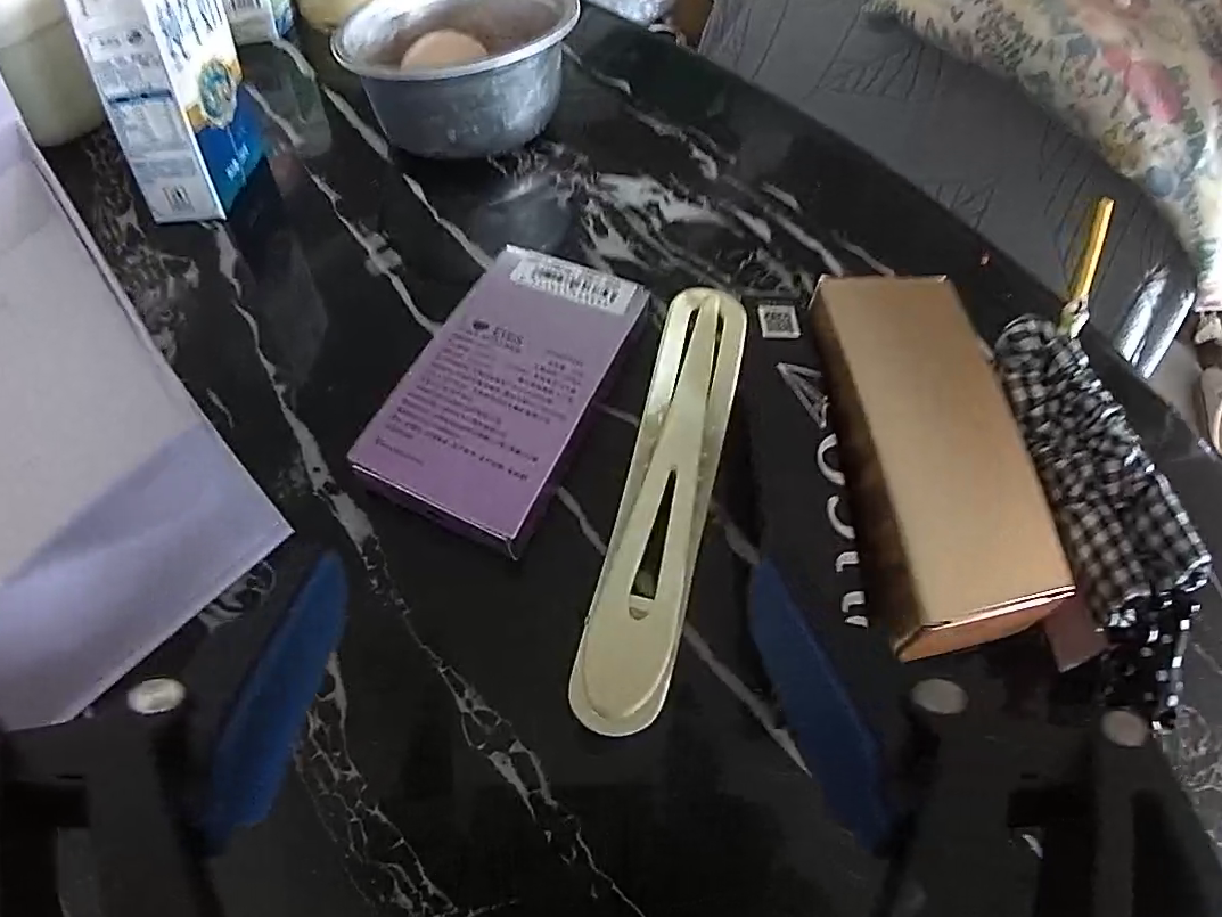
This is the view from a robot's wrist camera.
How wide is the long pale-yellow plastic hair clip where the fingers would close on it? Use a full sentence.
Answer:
The estimated width of the long pale-yellow plastic hair clip is 2.1 centimeters.
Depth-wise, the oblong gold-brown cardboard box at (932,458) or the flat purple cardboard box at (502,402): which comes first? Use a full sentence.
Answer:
In the comparison between the oblong gold-brown cardboard box at (932,458) and the flat purple cardboard box at (502,402), the closer to the camera is the oblong gold-brown cardboard box.
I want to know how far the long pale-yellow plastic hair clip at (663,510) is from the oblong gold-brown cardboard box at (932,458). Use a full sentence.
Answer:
Going straight from the long pale-yellow plastic hair clip to the oblong gold-brown cardboard box at (932,458) covers 6.7 centimeters.
